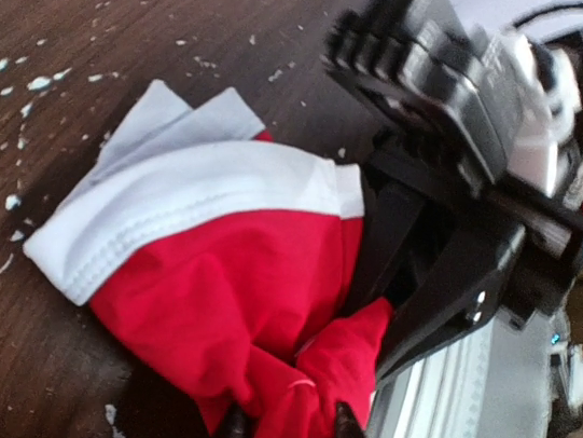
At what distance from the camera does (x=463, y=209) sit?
115 mm

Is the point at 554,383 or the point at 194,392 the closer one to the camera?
the point at 194,392

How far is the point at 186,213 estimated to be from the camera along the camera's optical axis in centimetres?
8.2

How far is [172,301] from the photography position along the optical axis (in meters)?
0.080

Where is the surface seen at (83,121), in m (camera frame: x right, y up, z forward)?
(-0.066, 0.032, 0.100)

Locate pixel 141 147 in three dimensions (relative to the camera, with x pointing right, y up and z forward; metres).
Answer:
(-0.043, 0.021, 0.096)

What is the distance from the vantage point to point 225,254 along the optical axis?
0.090 m

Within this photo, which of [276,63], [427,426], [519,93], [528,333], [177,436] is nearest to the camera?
[519,93]

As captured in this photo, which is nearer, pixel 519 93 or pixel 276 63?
pixel 519 93

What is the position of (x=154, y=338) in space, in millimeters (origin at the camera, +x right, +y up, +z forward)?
(-32, -28, 77)

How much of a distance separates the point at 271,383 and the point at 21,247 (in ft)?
0.251

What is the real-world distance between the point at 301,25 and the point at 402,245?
144mm

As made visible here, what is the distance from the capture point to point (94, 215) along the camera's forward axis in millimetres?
72

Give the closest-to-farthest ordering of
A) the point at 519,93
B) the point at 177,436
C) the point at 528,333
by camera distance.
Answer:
the point at 519,93 < the point at 177,436 < the point at 528,333

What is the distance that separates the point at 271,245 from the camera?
98 mm

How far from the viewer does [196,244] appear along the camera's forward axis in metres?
0.084

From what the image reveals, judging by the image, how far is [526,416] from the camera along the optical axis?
36.7 cm

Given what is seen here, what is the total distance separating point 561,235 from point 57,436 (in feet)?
0.549

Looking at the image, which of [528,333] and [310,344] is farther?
[528,333]

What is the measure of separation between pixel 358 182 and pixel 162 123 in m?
0.068

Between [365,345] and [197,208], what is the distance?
0.214 feet

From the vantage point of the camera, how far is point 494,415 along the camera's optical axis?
27.3 cm

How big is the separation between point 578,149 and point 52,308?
0.214m
